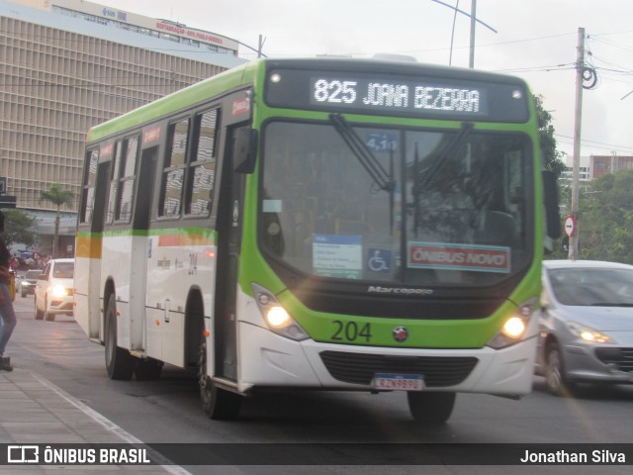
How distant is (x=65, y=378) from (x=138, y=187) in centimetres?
287

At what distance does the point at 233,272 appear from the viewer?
9.79m

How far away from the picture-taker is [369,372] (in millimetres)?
9070

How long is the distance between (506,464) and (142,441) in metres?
2.81

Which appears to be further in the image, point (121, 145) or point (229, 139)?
point (121, 145)

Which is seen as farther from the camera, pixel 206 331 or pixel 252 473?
pixel 206 331

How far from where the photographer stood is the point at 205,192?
10781 millimetres

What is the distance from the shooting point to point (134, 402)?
12227 mm

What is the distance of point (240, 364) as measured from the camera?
928 centimetres

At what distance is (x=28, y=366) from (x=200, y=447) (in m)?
8.19

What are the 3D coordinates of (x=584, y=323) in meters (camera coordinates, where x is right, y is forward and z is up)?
(3.18, 13.88, -1.02)

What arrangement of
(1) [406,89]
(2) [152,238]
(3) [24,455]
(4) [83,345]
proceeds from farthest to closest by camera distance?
1. (4) [83,345]
2. (2) [152,238]
3. (1) [406,89]
4. (3) [24,455]

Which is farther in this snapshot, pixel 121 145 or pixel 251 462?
pixel 121 145

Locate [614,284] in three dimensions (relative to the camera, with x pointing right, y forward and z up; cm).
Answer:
(385, 1505, -61)

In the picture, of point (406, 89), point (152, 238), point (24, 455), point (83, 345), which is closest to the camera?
point (24, 455)

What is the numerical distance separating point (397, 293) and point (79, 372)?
785cm

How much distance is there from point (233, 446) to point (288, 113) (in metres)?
2.69

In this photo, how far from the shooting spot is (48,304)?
34.0 m

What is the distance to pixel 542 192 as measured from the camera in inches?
387

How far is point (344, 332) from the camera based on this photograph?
908cm

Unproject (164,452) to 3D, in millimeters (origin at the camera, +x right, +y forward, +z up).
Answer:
(-1123, 8625, -1591)

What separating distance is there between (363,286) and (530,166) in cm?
185

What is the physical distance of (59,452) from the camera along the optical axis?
802 centimetres
